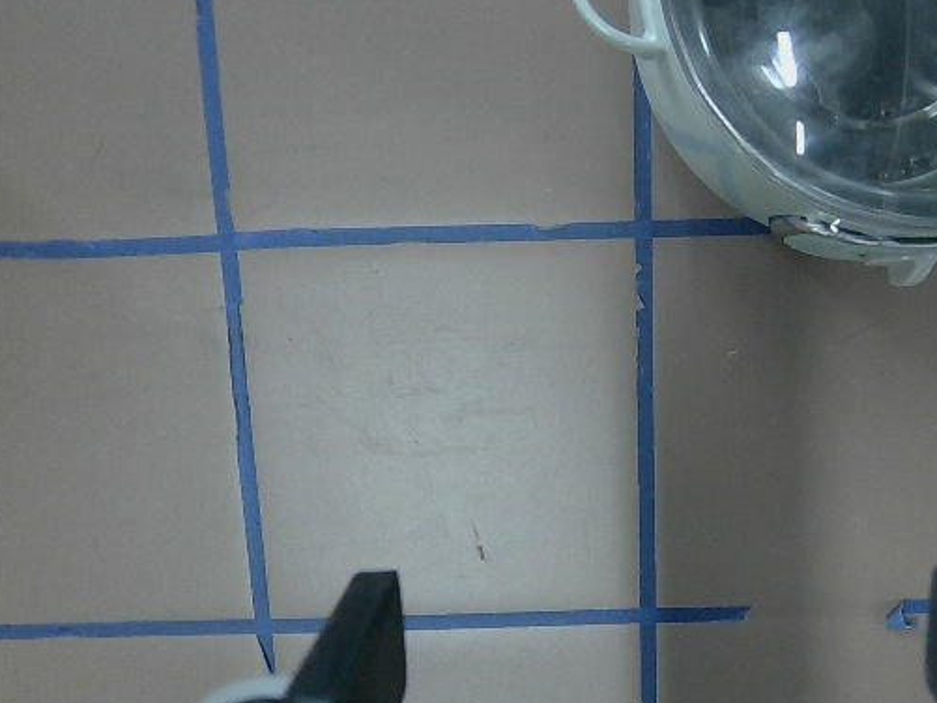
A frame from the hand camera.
Counting only the direction the gripper points, the pot near column 735, row 187 is ahead of the jaw tips by 0.277 metres.
In the left-right direction, the pot near column 735, row 187 is displaced from the claw by 0.046 metres to the right.
According to the wrist camera, the pot near column 735, row 187 sits relative to the claw's center line at 0.075 metres up.
